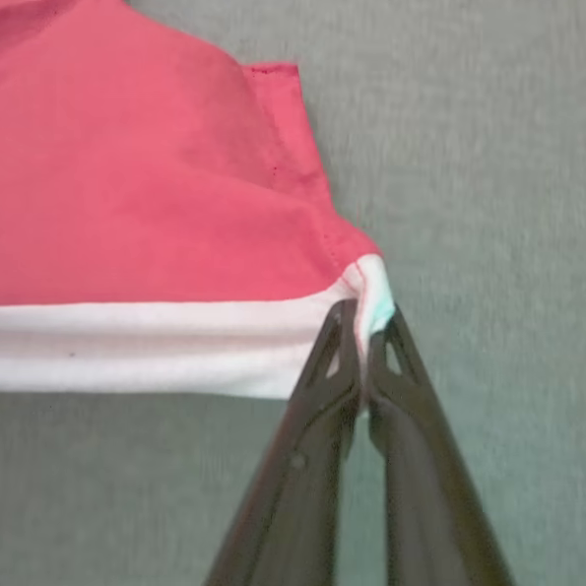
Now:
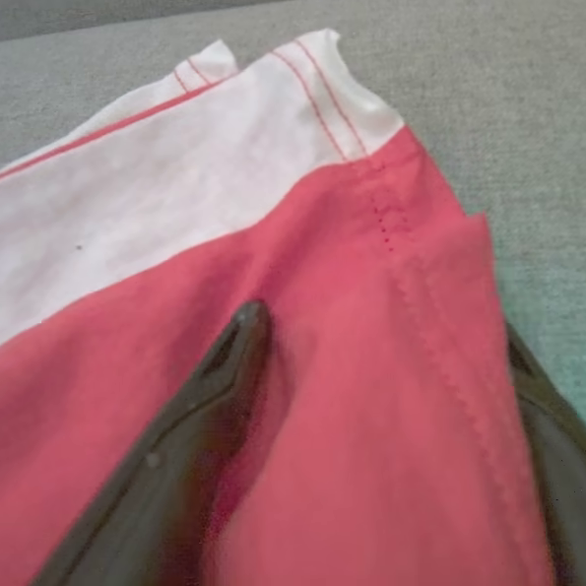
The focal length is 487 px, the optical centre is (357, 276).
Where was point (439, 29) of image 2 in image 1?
out of view
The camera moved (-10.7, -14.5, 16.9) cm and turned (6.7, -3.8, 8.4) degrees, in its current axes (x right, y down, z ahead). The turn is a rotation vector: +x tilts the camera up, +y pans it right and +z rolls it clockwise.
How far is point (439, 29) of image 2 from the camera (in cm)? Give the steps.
In image 1: out of view, so can't triangulate
Estimated depth ≈ 14.2 cm
